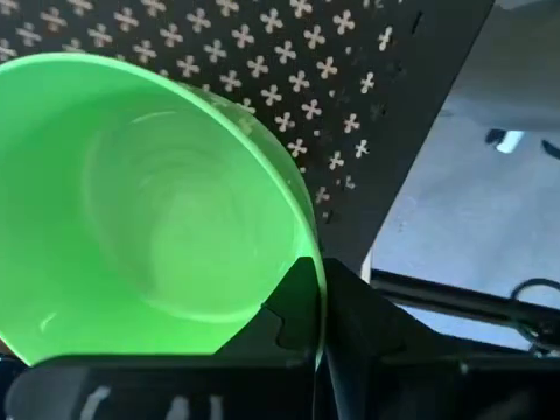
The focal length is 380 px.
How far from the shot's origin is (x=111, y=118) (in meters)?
0.128

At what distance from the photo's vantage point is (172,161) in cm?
13.8

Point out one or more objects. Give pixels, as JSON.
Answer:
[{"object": "perforated plate", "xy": [263, 58]}]

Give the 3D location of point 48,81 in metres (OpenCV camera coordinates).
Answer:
(-0.062, -0.035, 0.102)

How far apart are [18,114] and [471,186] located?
3.204 feet

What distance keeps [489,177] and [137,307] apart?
954 mm

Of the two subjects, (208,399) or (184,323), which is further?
(184,323)

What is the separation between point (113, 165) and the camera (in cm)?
13.9

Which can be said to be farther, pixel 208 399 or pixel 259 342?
pixel 259 342

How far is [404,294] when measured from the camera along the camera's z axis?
1.071 feet

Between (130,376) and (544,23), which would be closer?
(130,376)

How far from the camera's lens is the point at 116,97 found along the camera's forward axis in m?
0.119

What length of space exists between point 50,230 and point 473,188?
964mm

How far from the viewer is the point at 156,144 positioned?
0.136 metres

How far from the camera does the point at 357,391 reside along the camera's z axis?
2.71 inches

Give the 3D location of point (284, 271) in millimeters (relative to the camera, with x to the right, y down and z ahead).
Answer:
(2, 22, 137)

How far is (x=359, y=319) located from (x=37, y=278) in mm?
117

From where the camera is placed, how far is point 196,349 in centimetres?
13.9
